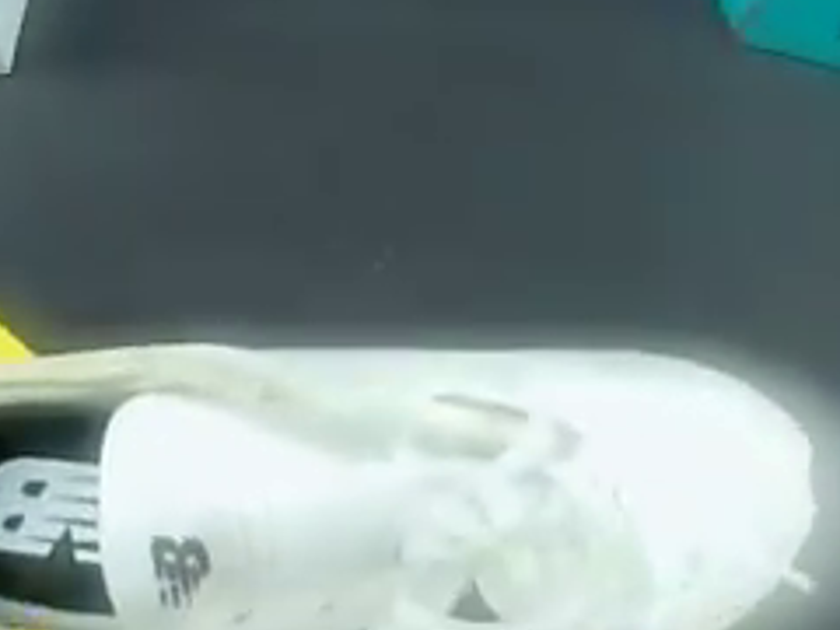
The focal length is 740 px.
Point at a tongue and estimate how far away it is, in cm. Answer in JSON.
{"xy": [246, 537], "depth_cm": 15.0}
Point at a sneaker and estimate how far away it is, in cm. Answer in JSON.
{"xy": [495, 519], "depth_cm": 16.3}
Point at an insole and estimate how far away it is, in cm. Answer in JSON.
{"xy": [5, 484], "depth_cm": 19.3}
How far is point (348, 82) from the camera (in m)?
0.27
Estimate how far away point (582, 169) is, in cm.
26.3
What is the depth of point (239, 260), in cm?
25.0
